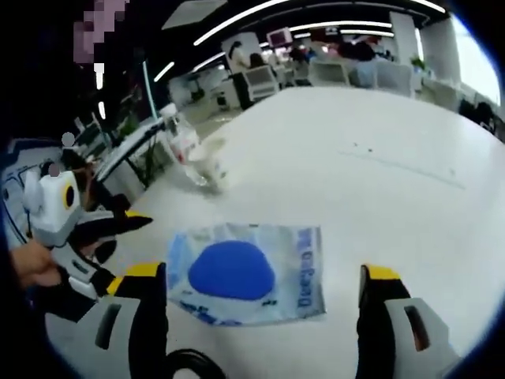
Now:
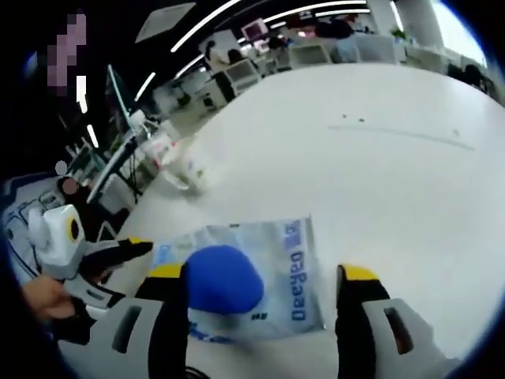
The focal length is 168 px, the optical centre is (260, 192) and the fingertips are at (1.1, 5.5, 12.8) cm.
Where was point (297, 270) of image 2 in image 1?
[307, 266]
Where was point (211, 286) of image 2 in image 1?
[225, 275]
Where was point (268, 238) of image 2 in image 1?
[283, 239]
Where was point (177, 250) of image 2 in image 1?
[193, 241]
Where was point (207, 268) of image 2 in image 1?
[222, 260]
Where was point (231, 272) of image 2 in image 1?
[246, 265]
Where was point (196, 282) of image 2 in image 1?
[209, 271]
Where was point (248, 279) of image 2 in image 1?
[262, 272]
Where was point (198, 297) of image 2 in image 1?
[211, 285]
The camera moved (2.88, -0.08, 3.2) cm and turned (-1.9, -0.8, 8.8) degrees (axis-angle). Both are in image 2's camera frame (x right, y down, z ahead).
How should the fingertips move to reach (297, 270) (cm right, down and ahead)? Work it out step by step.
Match in image 1: (307, 266)
Lens distortion: too large to triangulate
Estimated depth ≈ 11.8 cm
Right of the camera ≈ 2.9 cm
Down from the camera ≈ 6.0 cm
From the fingertips = (right, down, depth) - fingertips = (2.9, 6.0, 11.8) - (1.1, 5.5, 12.8) = (1.8, 0.5, -1.0) cm
Would the fingertips close on that exact spot? yes
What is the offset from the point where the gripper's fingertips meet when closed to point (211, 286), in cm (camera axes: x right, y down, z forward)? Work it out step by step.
Match in image 1: (225, 275)
Lens distortion: too large to triangulate
Estimated depth ≈ 14.4 cm
Right of the camera ≈ -4.9 cm
Down from the camera ≈ 9.4 cm
From the fingertips = (right, down, depth) - fingertips = (-4.9, 9.4, 14.4) - (1.1, 5.5, 12.8) = (-6.0, 3.9, 1.6) cm
Would the fingertips close on that exact spot? no
